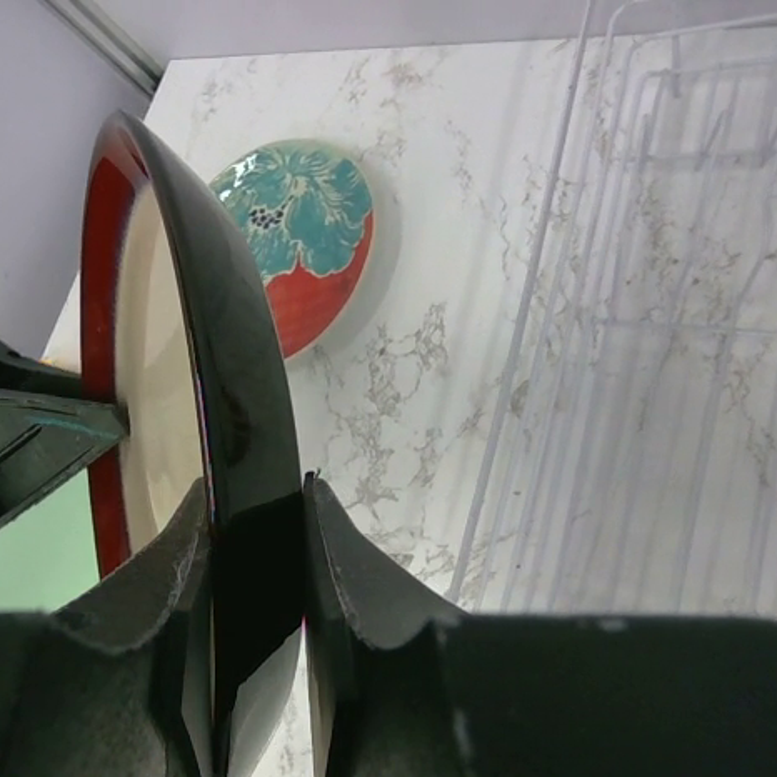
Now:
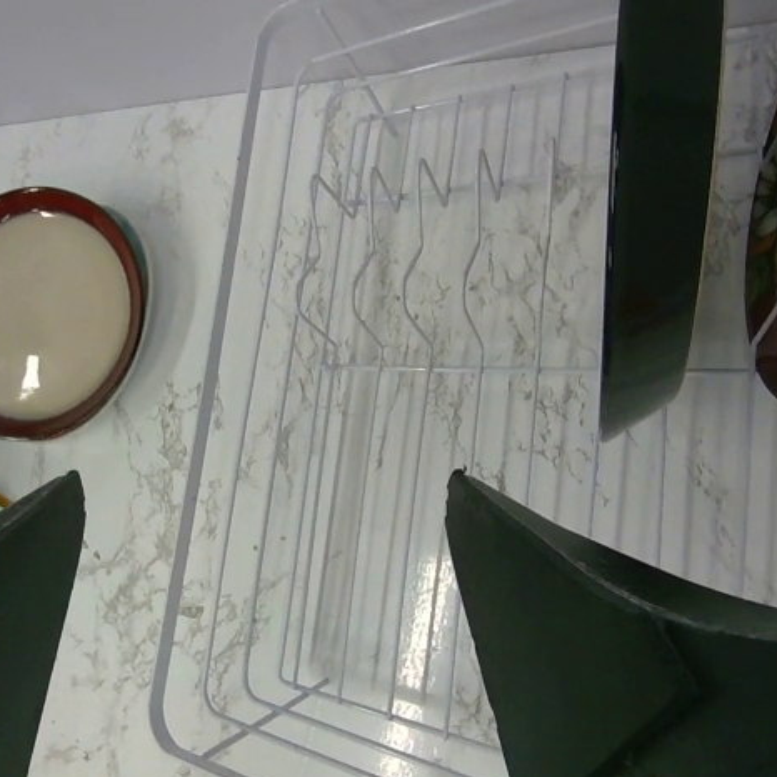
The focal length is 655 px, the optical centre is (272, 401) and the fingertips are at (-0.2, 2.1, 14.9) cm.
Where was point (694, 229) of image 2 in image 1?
out of view
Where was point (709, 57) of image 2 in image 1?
out of view
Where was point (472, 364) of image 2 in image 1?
[766, 334]
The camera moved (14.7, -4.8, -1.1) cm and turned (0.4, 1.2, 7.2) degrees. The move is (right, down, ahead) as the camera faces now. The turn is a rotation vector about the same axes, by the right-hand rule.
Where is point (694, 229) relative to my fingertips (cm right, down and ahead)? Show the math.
Match in image 1: out of view, so can't triangulate
Depth by eye ≈ 17.5 cm
Right of the camera ≈ 11.4 cm
Down from the camera ≈ -4.7 cm
From the fingertips = (right, down, depth) − fingertips = (11.4, -4.7, 17.5) − (-0.2, 2.1, 14.9) = (11.6, -6.8, 2.6) cm
Between the fingers? no
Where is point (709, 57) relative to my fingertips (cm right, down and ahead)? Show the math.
Match in image 1: out of view, so can't triangulate
Depth by eye ≈ 16.4 cm
Right of the camera ≈ 11.1 cm
Down from the camera ≈ -8.7 cm
From the fingertips = (right, down, depth) − fingertips = (11.1, -8.7, 16.4) − (-0.2, 2.1, 14.9) = (11.3, -10.8, 1.5) cm
Between the fingers? no
